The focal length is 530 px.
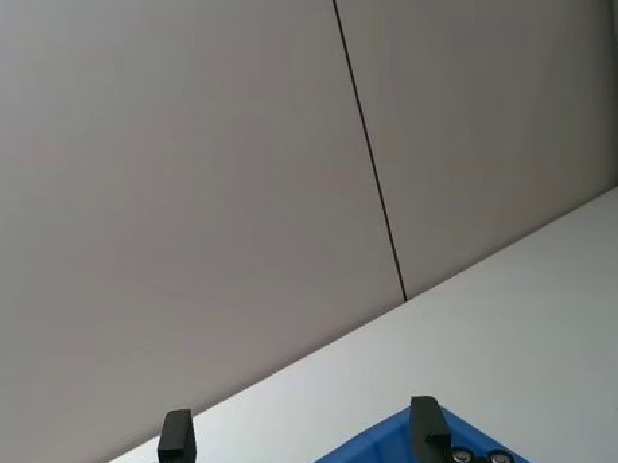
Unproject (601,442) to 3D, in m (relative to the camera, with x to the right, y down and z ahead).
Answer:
(0.207, 0.150, 0.386)

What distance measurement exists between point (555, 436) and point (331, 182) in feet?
1.057

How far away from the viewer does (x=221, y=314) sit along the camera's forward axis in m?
0.544

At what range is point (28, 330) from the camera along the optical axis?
44.7 centimetres

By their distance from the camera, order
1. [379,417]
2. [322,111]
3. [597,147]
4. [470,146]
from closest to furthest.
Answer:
[379,417] → [322,111] → [470,146] → [597,147]

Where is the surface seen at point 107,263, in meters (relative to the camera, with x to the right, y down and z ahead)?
(-0.186, 0.029, 0.477)

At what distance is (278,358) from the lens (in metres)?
0.586

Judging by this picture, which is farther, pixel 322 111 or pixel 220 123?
pixel 322 111

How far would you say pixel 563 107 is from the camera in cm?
75.4

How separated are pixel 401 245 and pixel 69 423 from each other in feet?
1.352

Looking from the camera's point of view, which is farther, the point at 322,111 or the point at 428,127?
the point at 428,127

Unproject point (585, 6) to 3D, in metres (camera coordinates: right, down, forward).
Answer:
(0.371, -0.304, 0.742)

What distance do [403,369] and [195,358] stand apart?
0.685 ft

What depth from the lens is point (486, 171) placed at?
704 millimetres

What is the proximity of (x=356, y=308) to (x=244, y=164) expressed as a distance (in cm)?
22.1

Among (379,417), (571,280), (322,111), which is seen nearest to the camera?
(379,417)

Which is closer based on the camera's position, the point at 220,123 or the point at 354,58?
the point at 220,123

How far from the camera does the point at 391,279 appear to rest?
651 millimetres

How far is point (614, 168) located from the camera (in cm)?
83.2

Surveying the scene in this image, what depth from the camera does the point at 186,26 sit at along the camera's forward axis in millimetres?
491

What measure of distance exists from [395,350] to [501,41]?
0.410m

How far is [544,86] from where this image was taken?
730 mm

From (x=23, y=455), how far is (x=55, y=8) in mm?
394
